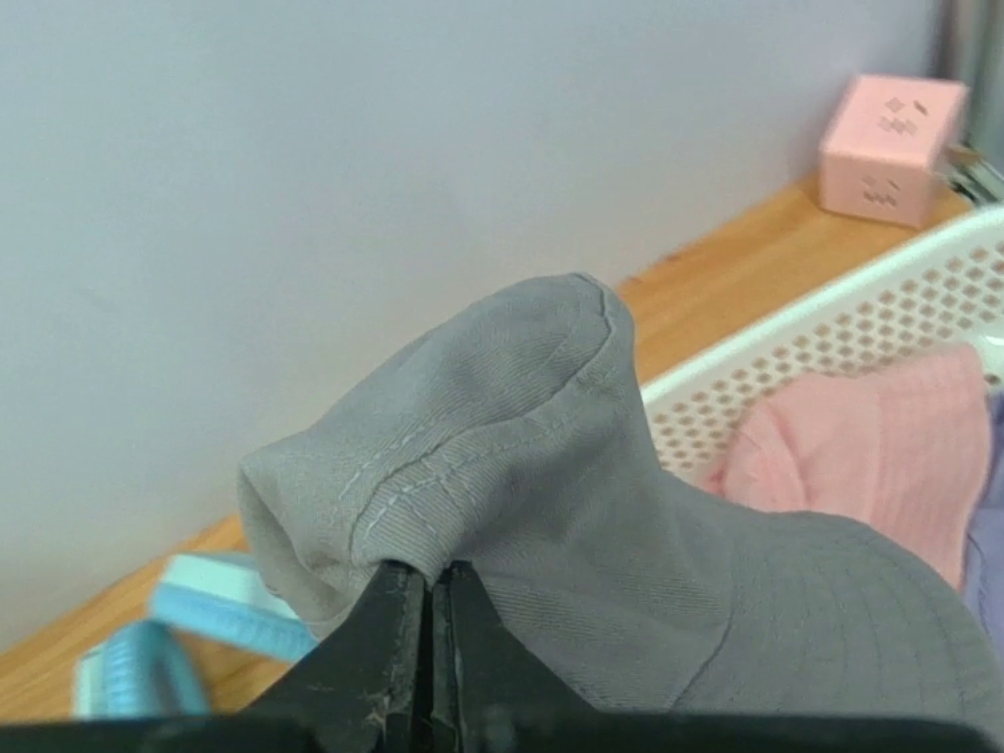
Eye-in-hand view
Input: Which way should the small pink cube at pixel column 895, row 145 slide to get farther from the centre of the photo, right or left?
Output: Right.
Input: Which side edge, left or right, would the small pink cube at pixel column 895, row 145 leave the frame through if it took the shortest horizontal path out?
Output: Right.
Input: A scanner reads this picture one horizontal line at a time, beginning with the top line. Which of the pink hat at pixel column 868, row 452 or the small pink cube at pixel column 895, row 145 does it reach first?
Output: The small pink cube.
Input: To bring the pink hat at pixel column 868, row 452 horizontally closer to the grey hat at pixel column 598, row 502, is moving it rightward in the image the wrong way?
Output: Yes.
Input: If a vertical line is drawn on the image halfway between the pink hat at pixel column 868, row 452 and the grey hat at pixel column 598, row 502, is the pink hat at pixel column 868, row 452 to its right or left?
Output: Right.
Input: If the photo is revealed on screen with a downward wipe, which of the pink hat at pixel column 868, row 452 or the small pink cube at pixel column 895, row 145 shows up first?
Output: The small pink cube.
